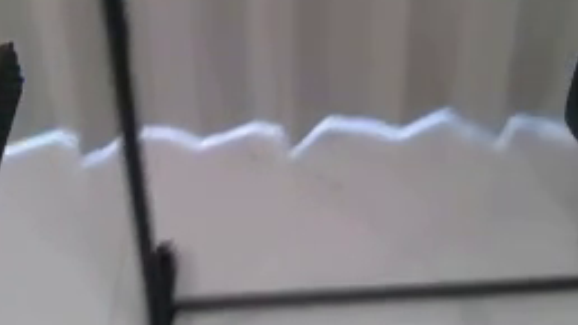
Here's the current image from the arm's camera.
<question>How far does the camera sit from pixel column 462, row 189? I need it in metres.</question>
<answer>Depth: 1.41 metres.</answer>
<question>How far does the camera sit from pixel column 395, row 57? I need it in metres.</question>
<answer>Depth: 1.49 metres.</answer>
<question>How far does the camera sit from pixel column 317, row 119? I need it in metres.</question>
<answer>Depth: 1.55 metres.</answer>
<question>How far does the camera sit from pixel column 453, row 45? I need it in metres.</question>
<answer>Depth: 1.52 metres.</answer>
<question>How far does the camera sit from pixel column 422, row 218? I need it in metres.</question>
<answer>Depth: 1.33 metres.</answer>
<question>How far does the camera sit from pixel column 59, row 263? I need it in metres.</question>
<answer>Depth: 1.21 metres.</answer>
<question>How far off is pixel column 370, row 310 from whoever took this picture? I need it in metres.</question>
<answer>Estimated at 1.13 metres.</answer>
